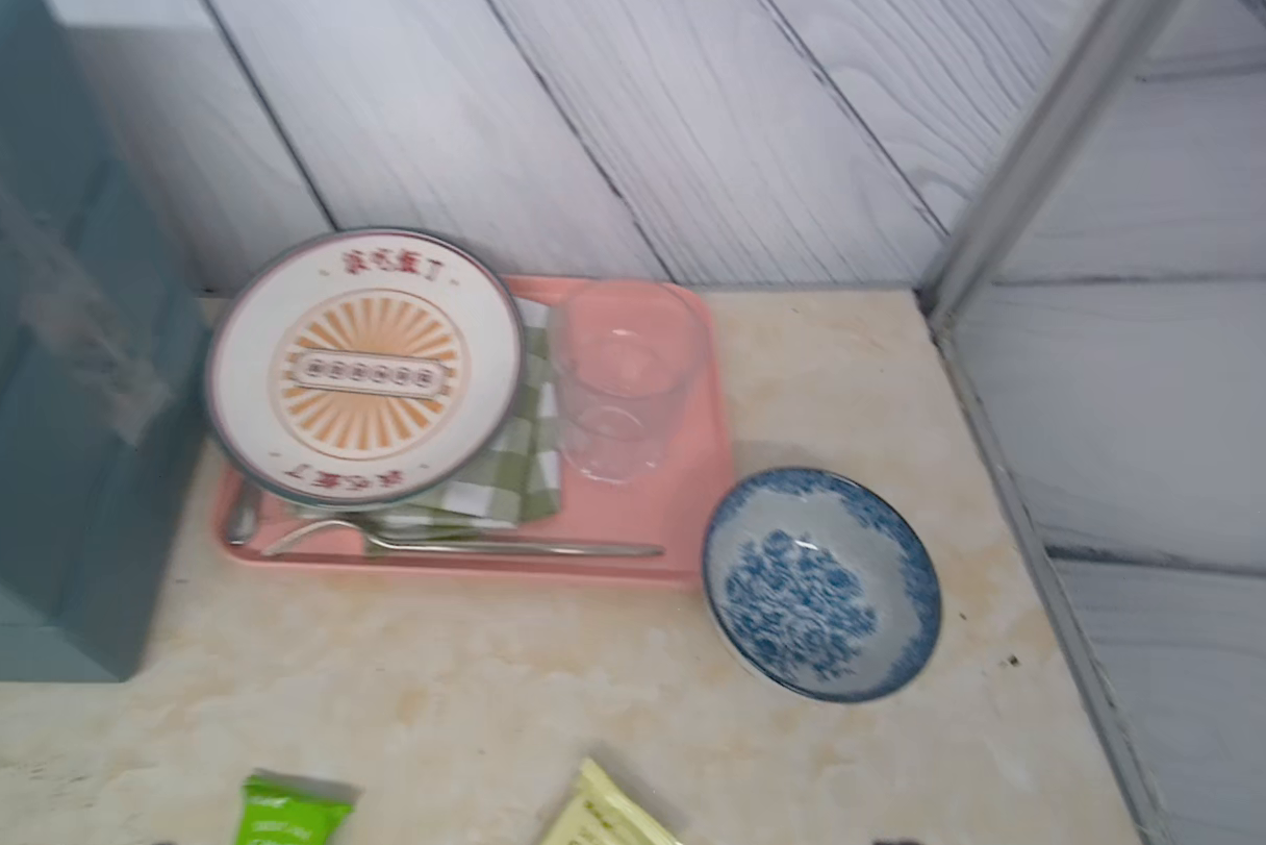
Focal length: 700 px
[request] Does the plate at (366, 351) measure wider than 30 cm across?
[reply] nope
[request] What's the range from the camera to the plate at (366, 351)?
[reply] 45.5 cm
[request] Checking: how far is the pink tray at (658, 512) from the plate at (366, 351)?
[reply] 20.9 cm
